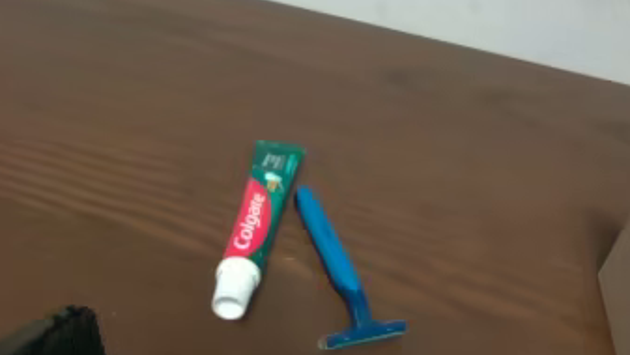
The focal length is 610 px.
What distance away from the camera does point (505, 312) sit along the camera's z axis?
32.8 cm

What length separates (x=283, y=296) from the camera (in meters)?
0.320

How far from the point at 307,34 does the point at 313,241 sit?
28.4 cm

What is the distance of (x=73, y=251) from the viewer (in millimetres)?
327

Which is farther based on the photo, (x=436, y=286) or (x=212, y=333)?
(x=436, y=286)

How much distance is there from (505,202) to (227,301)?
20.4 centimetres

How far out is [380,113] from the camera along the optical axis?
18.69 inches

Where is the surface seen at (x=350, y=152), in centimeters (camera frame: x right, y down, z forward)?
(2.6, -1.8, 42.8)

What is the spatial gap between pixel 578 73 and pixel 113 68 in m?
0.433

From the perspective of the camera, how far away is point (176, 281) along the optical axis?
1.052ft

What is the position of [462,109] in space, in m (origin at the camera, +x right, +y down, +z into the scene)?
(0.124, -0.057, 0.494)

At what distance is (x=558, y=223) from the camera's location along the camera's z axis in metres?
0.394

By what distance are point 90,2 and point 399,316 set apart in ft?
1.351

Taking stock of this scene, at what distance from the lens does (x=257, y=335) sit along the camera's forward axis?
0.301 m

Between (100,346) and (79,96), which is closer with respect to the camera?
(100,346)

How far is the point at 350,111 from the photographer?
1.546ft

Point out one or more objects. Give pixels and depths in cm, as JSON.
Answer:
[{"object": "toothpaste tube", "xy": [253, 230], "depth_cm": 32.3}, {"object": "blue razor", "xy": [341, 271], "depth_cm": 31.3}]

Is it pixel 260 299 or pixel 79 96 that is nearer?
pixel 260 299
